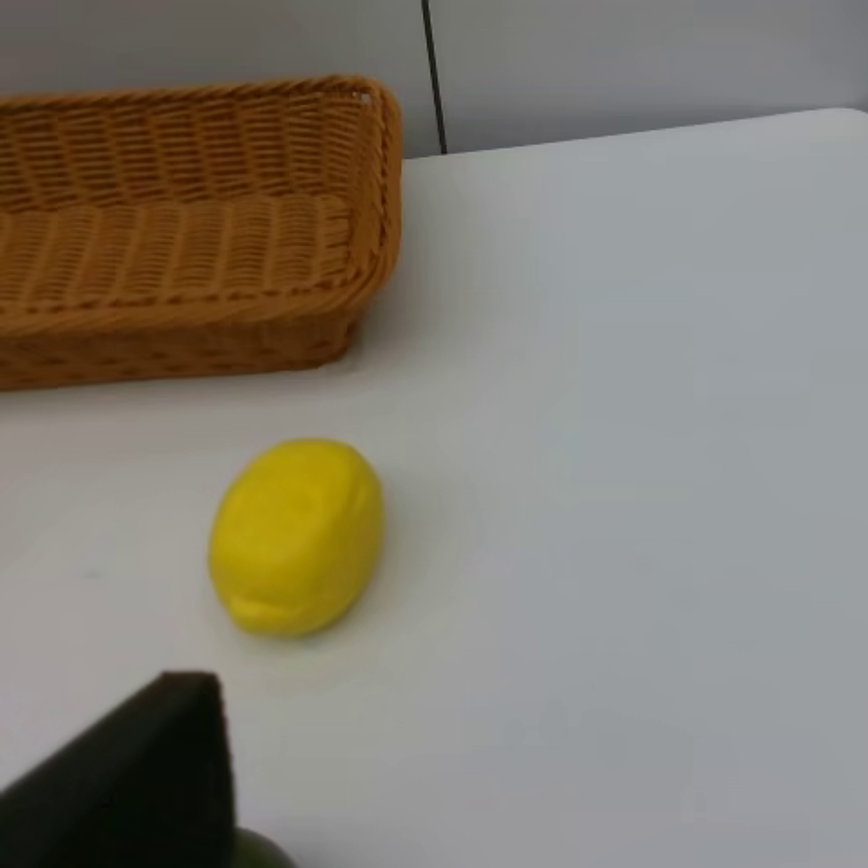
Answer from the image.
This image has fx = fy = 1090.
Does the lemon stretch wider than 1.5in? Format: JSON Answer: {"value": true}
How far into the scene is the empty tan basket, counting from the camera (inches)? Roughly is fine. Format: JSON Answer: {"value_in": 24}
